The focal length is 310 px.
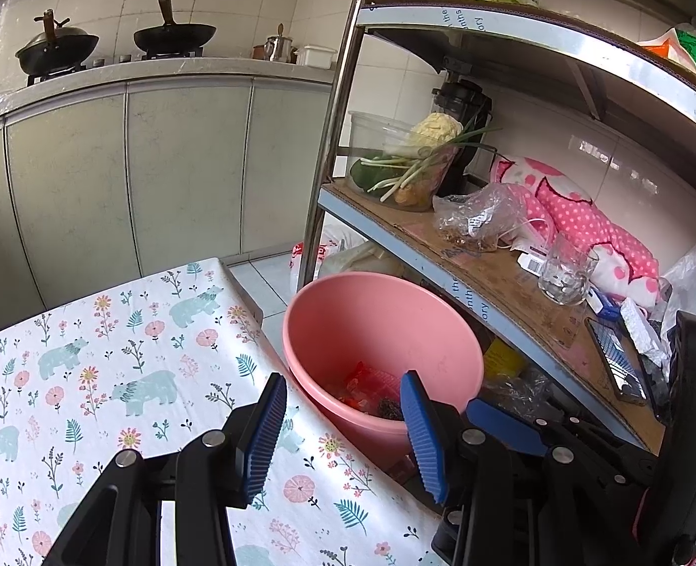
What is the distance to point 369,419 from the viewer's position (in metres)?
0.23

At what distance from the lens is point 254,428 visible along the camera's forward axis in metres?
0.08

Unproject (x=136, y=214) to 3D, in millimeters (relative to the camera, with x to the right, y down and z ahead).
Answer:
(-651, -224, 779)

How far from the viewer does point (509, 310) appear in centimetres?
37.0

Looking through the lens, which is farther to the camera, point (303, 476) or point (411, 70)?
point (411, 70)

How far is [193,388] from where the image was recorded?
9.05 inches

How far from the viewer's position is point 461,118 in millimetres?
563

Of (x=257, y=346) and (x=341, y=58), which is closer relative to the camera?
(x=257, y=346)

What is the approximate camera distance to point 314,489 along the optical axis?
0.18m

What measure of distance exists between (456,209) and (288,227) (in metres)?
0.89

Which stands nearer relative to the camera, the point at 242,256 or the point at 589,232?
the point at 589,232

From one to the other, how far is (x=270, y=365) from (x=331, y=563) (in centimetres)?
17.2

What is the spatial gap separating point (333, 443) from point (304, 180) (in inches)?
42.13

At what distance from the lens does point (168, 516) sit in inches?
5.43

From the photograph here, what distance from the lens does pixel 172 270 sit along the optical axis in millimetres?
327

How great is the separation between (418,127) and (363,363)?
1.437ft

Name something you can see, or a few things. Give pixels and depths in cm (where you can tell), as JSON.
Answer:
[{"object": "metal shelf rack", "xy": [499, 288], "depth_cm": 39.4}, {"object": "pink plastic bucket", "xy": [383, 323], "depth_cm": 42.8}, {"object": "table", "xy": [72, 388]}]

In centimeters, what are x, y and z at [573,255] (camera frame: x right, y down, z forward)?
(32.6, -4.6, 36.0)
